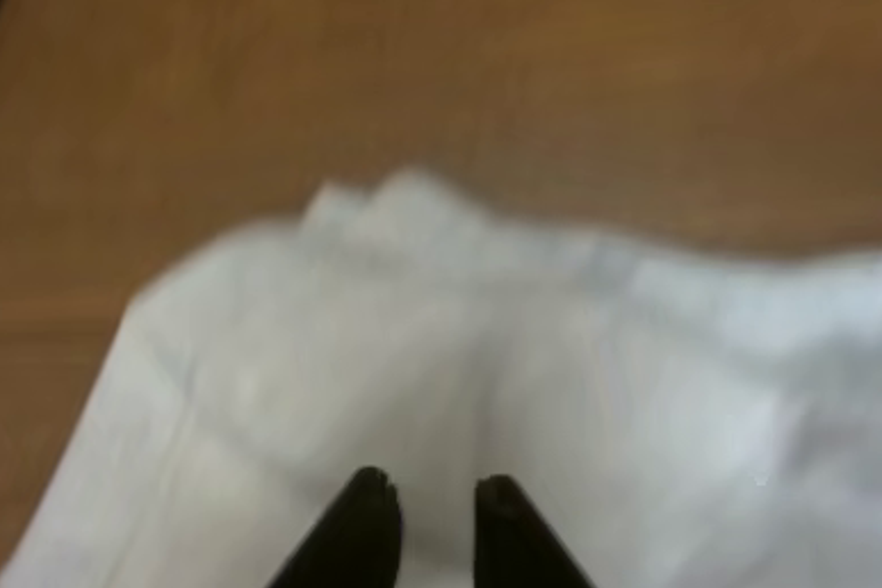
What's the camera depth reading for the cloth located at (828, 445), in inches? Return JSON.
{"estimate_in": 8.4}

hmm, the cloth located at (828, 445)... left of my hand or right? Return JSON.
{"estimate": "right"}

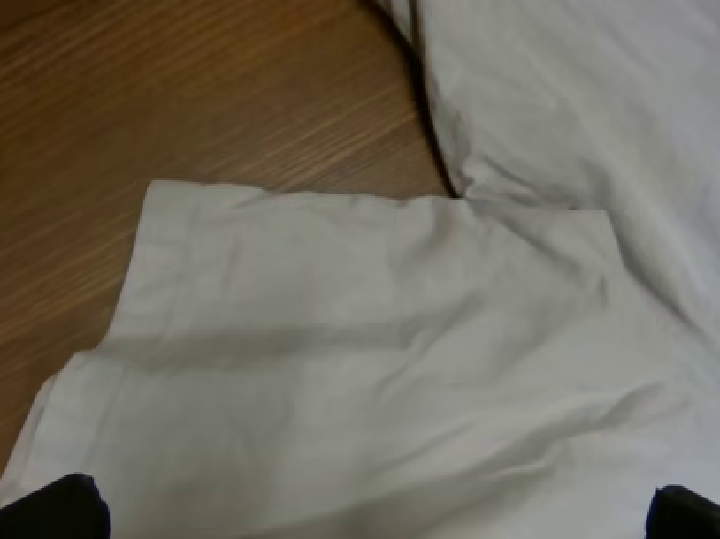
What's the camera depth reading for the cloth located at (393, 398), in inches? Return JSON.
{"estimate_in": 12.7}

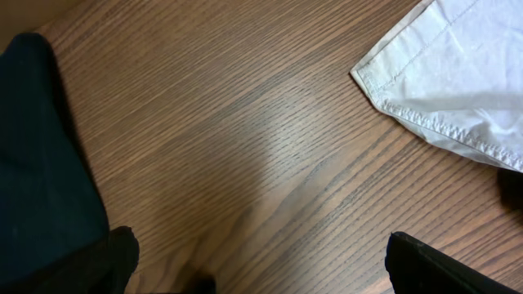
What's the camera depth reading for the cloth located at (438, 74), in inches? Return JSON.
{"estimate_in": 9.8}

